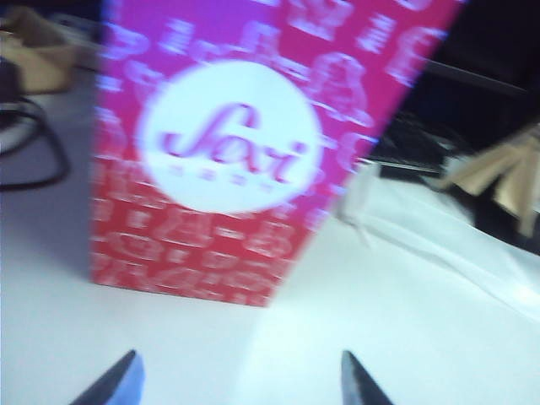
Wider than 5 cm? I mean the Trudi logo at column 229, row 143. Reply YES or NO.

YES

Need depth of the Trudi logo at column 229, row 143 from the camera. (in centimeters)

The depth is 17.8 cm.

